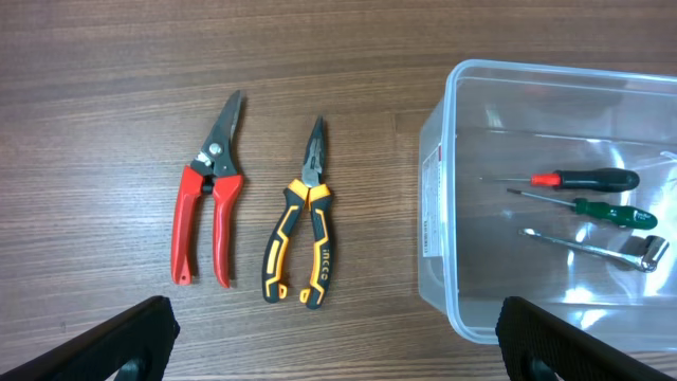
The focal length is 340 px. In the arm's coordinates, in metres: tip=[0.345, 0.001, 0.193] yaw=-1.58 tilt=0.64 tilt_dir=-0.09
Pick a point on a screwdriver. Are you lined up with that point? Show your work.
Screwdriver: at (605, 179)
Spot straight below the gripper: (322, 275)
Error right in the picture ~ 0.259 m
Error up in the picture ~ 0.086 m
Picture right, in the arm's axes = (cos(yaw), sin(yaw)) = (cos(-1.58), sin(-1.58)) = (-0.009, -1.000)
Picture up, in the arm's axes = (-sin(yaw), cos(yaw)) = (1.000, -0.009)
Move = error right * picture right + error up * picture up = 0.259 * (-0.009, -1.000) + 0.086 * (1.000, -0.009) = (0.084, -0.260) m
Goal = tip + move = (0.345, 0.001) + (0.084, -0.260) = (0.429, -0.259) m
Distance to move = sqrt(0.084**2 + (-0.260)**2) = 0.273 m
Lined up (within 0.02 m)? 0.273 >= 0.02, so no
